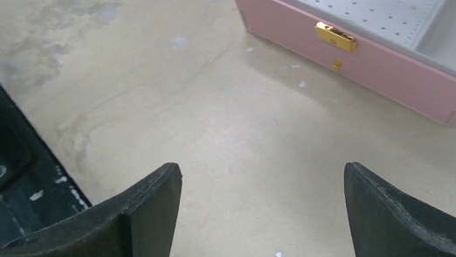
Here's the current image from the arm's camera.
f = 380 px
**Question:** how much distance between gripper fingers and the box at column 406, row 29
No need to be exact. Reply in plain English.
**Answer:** That's about 21 cm.

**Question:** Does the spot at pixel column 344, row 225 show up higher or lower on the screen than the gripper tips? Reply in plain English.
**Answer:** The spot at pixel column 344, row 225 is lower in the picture.

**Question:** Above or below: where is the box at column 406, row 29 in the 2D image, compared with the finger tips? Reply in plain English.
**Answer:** The box at column 406, row 29 appears above the finger tips in the 2D image.

